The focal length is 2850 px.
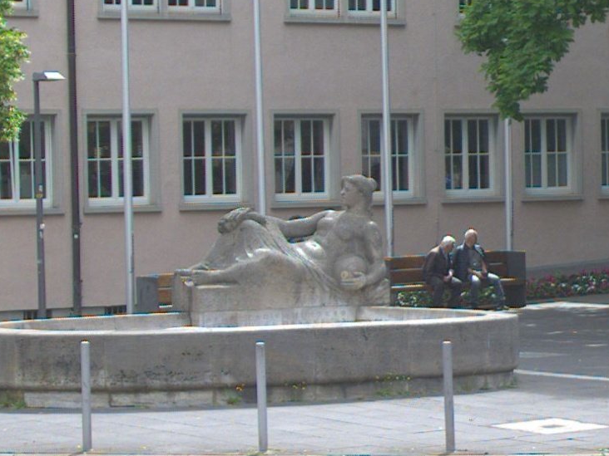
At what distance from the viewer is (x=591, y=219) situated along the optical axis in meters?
53.7

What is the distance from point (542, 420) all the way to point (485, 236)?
25836 mm

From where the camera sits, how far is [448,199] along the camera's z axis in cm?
5166

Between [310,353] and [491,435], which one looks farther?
[310,353]

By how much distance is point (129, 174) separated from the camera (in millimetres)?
48032

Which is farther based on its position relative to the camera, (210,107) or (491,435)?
(210,107)

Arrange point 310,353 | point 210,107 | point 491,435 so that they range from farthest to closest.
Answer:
point 210,107
point 310,353
point 491,435

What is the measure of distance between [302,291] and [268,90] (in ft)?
57.4

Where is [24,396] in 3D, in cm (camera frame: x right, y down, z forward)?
(-281, 169, 2873)

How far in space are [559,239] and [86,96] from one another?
10537mm

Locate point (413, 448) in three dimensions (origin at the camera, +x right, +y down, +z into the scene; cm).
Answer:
(95, 190, 2469)

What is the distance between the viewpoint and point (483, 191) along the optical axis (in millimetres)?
52444

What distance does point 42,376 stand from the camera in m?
28.4

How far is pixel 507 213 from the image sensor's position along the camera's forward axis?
52486 millimetres

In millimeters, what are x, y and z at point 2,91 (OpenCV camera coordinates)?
(-3904, -1753, 37050)

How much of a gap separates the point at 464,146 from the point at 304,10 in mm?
4261

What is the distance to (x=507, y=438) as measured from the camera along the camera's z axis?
25.2 meters

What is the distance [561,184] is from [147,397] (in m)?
26.5

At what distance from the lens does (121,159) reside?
157ft

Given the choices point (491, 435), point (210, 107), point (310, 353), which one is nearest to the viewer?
point (491, 435)

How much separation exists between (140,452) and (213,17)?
24600 mm

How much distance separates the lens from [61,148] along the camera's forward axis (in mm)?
41985
